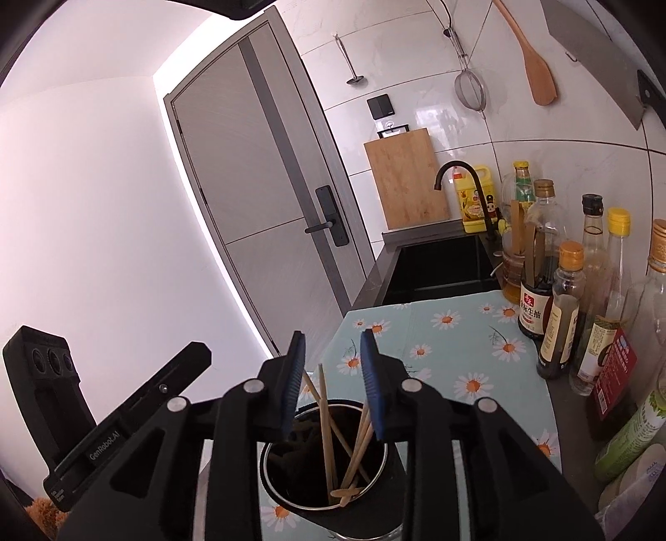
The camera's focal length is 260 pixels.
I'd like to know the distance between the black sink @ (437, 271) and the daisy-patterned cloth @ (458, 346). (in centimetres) 57.5 centimeters
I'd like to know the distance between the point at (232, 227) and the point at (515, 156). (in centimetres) 137.3 centimeters
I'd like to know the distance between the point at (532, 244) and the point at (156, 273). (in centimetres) 150.0 centimeters
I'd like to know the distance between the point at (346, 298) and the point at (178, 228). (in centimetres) 104.7 centimeters
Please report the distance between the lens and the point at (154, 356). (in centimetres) 105.4 centimeters
